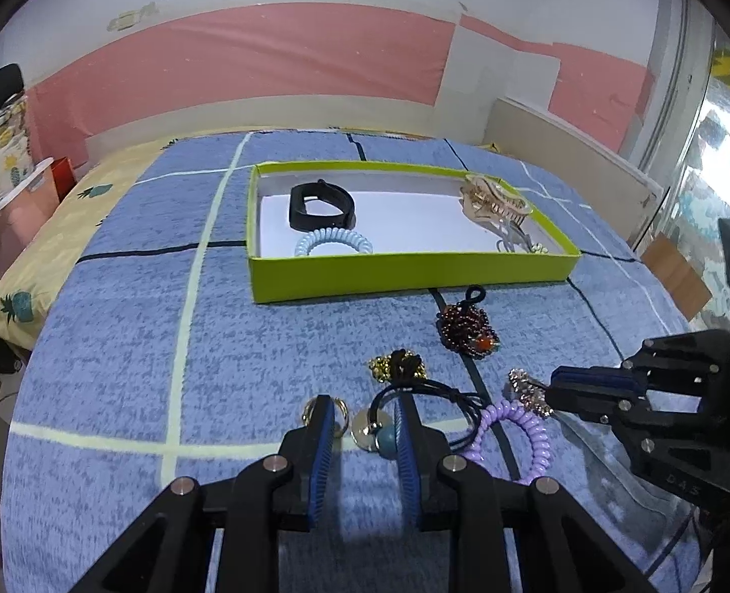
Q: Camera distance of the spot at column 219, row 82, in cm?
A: It's 100.0 cm away.
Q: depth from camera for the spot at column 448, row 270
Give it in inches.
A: It's about 7.9 in away.
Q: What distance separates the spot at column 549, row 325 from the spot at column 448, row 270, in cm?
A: My estimate is 9.4 cm.
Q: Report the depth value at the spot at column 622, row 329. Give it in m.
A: 0.224 m.
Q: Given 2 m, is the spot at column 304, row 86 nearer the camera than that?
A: yes
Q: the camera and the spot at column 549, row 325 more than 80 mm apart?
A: yes
